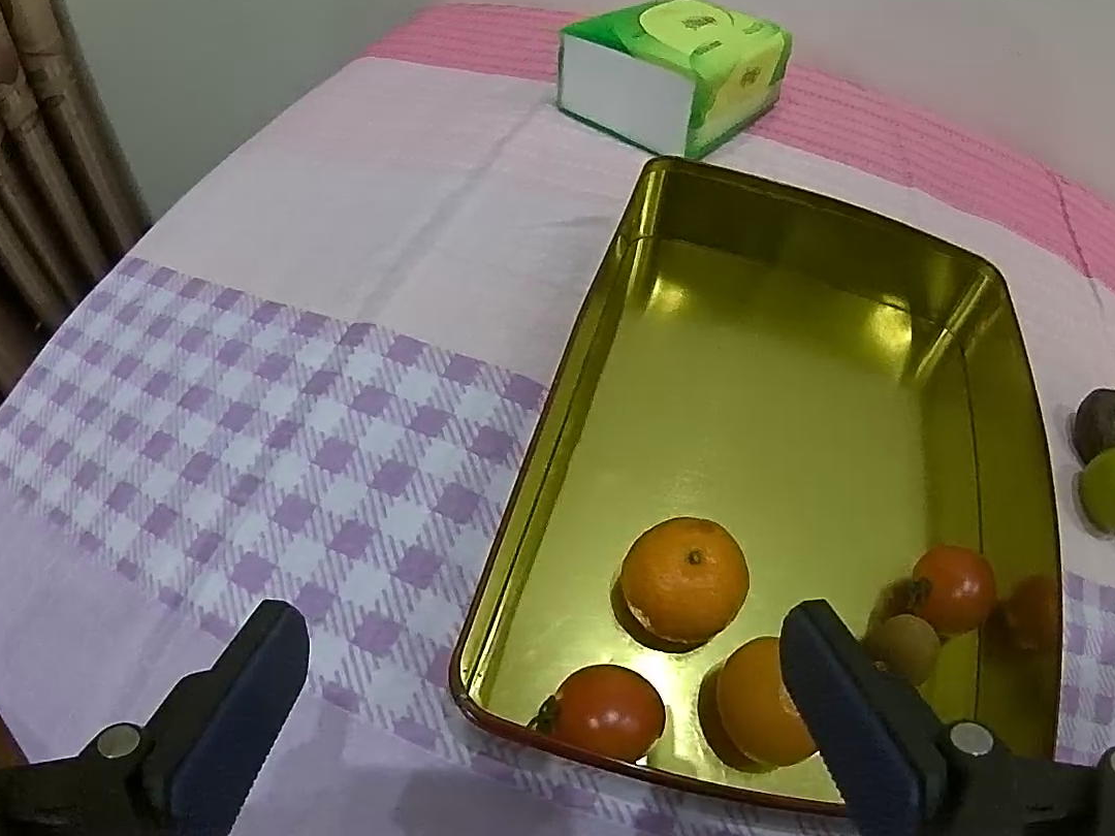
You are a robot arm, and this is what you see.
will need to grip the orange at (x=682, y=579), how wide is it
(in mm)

about 37 millimeters

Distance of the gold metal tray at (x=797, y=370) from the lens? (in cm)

about 25.4 centimeters

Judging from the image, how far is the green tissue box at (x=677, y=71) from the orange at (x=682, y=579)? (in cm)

about 26.3 centimeters

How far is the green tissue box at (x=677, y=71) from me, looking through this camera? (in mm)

about 294 millimeters

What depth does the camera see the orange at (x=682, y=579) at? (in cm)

about 17.5 centimeters

